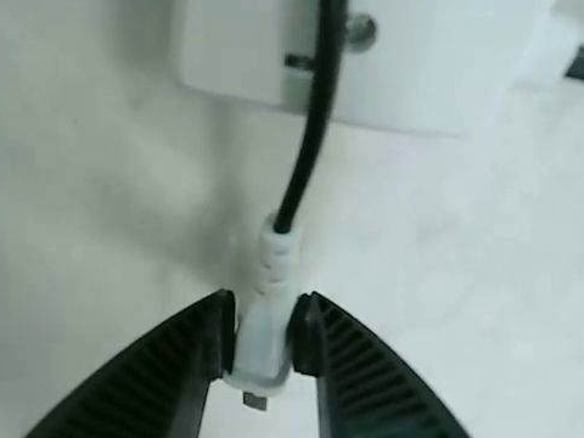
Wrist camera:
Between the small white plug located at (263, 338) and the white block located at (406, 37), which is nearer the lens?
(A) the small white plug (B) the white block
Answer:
(B)
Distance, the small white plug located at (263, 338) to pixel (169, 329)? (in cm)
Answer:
2 cm
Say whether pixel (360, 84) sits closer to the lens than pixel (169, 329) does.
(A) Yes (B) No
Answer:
(A)
